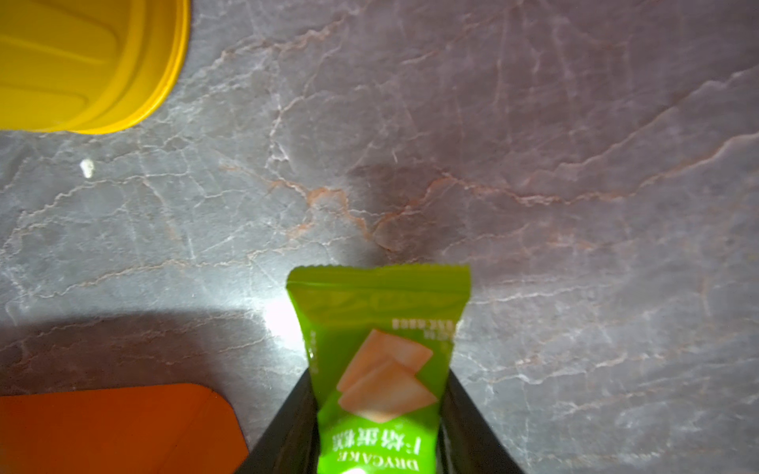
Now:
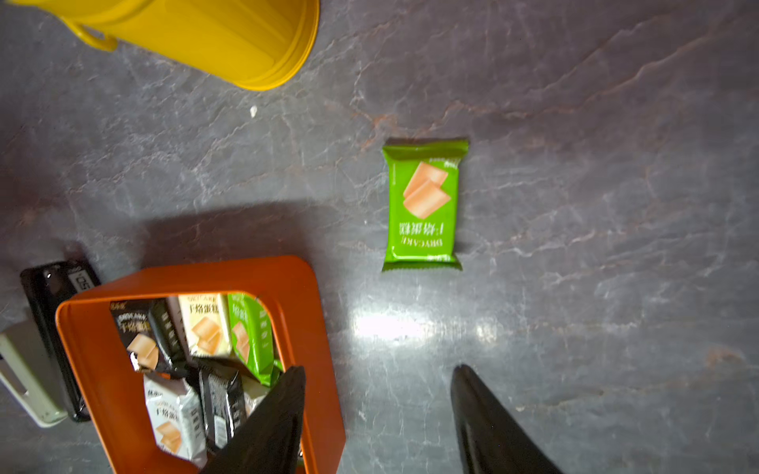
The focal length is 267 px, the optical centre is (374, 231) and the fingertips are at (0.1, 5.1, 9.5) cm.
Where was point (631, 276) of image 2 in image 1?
[662, 405]
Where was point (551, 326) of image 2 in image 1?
[558, 458]
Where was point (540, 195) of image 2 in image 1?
[560, 310]
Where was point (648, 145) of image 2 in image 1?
[714, 250]
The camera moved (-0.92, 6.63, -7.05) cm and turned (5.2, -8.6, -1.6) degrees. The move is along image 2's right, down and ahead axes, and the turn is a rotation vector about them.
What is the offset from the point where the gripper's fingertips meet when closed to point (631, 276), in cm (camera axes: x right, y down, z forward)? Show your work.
Same point in image 1: (662, 405)
Lens distortion: small
Without the rotation = (662, 405) rotated by (-5.2, 8.6, 1.6) degrees = (790, 498)
Shift in y = 498 - 276 = 222 px
Pixels from centre = 498 - 231 = 267 px
Depth = (focal length · move down - pixels from centre · move ahead) / shift = (267 · 6.63 - 267 · (-7.05)) / 222 = (1770.21 - (-1882.35)) / 222 = 3652.56 / 222 = 16.5 cm
Right of the camera ≈ 15.9 cm
Down from the camera ≈ 2.6 cm
From the fingertips = (right, down, depth) - fingertips = (15.9, 2.6, 16.5) - (0.1, 5.1, 9.5) = (15.8, -2.5, 7.0) cm
Between the fingers? no
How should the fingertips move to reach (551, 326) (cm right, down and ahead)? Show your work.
Same point in image 1: (558, 458)
Lens distortion: small
Without the rotation = (558, 458) rotated by (-5.2, 8.6, 1.6) degrees = (639, 547)
Shift in y = 547 - 326 = 221 px
Pixels from centre = 547 - 231 = 316 px
Depth = (focal length · move down - pixels from centre · move ahead) / shift = (267 · 6.63 - 316 · (-7.05)) / 221 = (1770.21 - (-2227.8)) / 221 = 3998.01 / 221 = 18.1 cm
Right of the camera ≈ 12.0 cm
Down from the camera ≈ 6.0 cm
From the fingertips = (right, down, depth) - fingertips = (12.0, 6.0, 18.1) - (0.1, 5.1, 9.5) = (11.9, 0.9, 8.6) cm
Between the fingers? no
